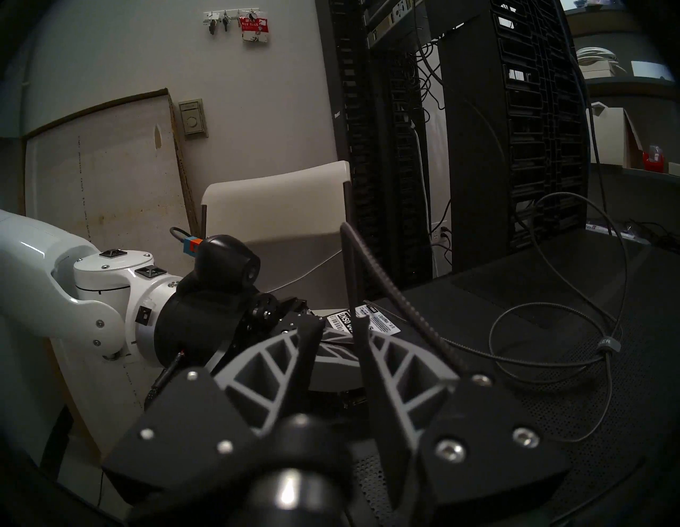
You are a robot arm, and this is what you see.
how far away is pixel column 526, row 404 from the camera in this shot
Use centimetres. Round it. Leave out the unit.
15

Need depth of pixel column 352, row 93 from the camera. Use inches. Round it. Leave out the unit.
36

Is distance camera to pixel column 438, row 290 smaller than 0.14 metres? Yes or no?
No.

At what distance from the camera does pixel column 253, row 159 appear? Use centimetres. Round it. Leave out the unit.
96

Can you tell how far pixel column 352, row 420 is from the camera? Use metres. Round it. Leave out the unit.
0.17

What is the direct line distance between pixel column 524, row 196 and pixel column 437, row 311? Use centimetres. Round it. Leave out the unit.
31

